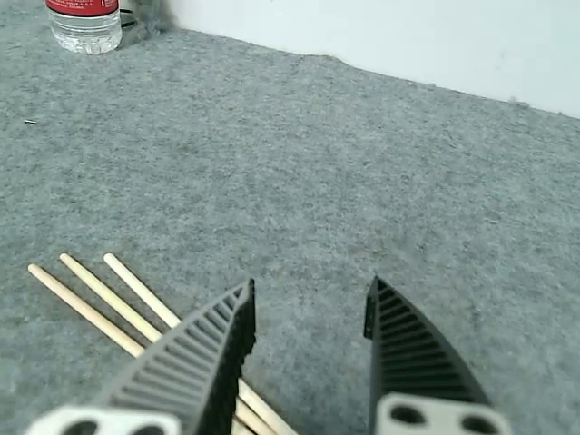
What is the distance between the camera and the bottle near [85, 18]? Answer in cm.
36.6 centimetres.
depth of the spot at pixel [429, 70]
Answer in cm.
40.9 centimetres.
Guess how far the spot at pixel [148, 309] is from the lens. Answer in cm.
21.5 centimetres.
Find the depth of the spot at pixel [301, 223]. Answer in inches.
10.5 inches.
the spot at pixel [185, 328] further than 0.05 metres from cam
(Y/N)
Y.
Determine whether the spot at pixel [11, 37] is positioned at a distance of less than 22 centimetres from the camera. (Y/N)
N.
